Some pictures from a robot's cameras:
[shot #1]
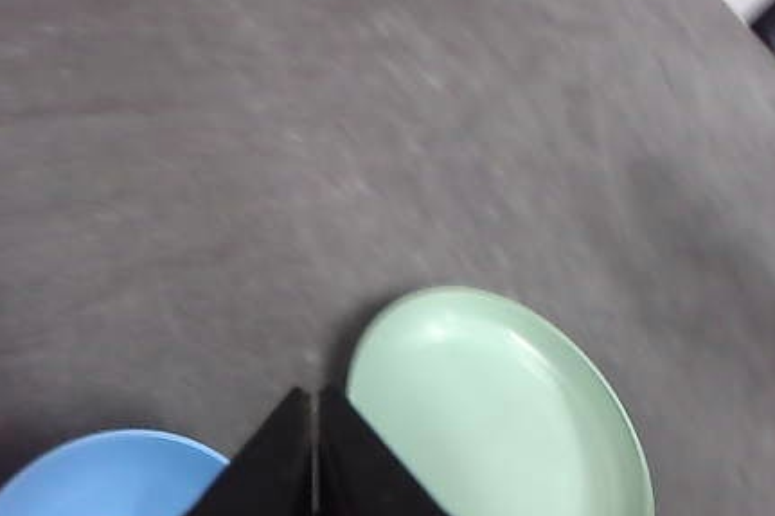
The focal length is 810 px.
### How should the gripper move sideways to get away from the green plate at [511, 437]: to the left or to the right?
left

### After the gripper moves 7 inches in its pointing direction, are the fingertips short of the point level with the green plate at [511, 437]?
Yes.

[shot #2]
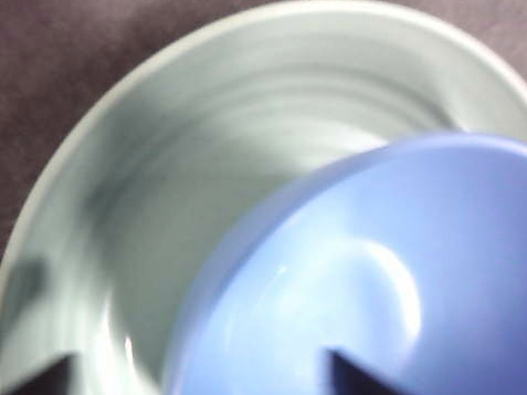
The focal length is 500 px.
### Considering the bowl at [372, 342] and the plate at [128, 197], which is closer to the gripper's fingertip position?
plate

